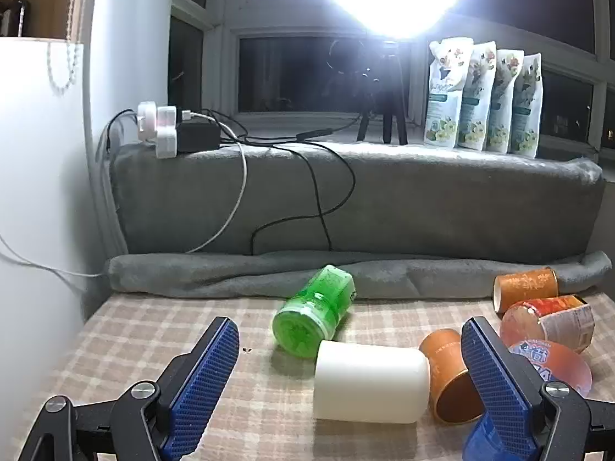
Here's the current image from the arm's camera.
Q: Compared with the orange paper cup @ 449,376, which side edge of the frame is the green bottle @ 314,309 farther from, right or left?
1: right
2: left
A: 1
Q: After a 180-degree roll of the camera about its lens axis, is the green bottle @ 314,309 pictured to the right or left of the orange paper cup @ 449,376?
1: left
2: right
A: 2
